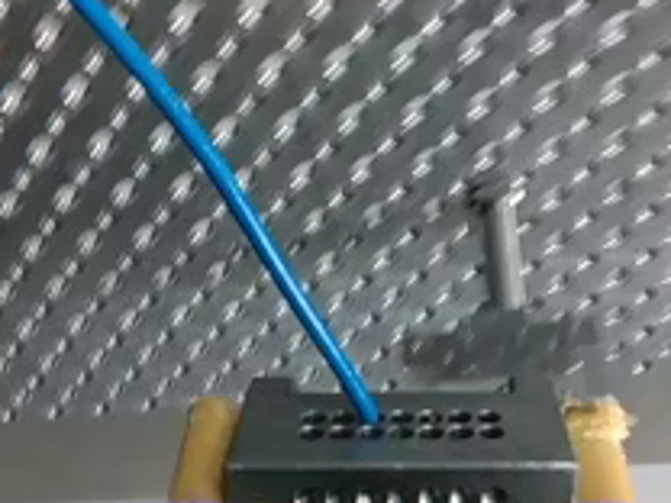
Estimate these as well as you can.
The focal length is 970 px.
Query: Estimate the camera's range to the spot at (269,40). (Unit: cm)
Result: 28.2 cm or so.
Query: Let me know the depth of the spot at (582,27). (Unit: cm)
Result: It's roughly 27.2 cm from the lens.
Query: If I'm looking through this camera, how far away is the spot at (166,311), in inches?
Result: It's about 14.2 in away.
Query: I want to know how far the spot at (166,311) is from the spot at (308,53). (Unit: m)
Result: Close to 0.124 m.
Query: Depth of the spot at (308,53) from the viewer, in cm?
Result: Depth: 28.4 cm.
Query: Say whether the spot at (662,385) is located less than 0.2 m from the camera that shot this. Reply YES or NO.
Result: NO.
